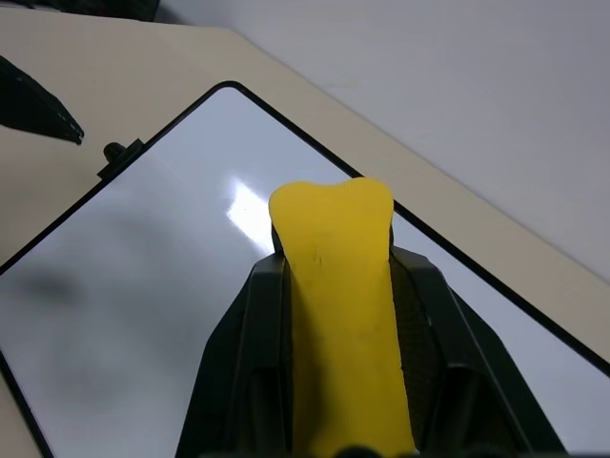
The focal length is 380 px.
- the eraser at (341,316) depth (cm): 8.7
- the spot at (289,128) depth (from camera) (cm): 20.8
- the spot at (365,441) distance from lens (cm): 7.8
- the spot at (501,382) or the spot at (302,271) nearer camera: spot at (501,382)
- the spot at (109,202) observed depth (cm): 21.4
